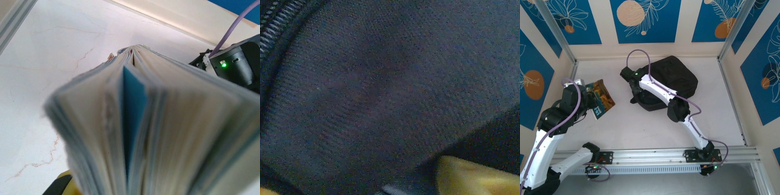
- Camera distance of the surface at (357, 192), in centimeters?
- around 6.9 centimeters
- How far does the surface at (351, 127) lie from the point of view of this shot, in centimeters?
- around 6.5 centimeters
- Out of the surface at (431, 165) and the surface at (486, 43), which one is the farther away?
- the surface at (431, 165)
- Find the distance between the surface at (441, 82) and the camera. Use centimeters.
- around 6.5 centimeters
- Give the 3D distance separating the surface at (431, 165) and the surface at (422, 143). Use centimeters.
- around 3.8 centimeters
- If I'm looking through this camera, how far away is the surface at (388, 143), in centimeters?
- around 6.6 centimeters
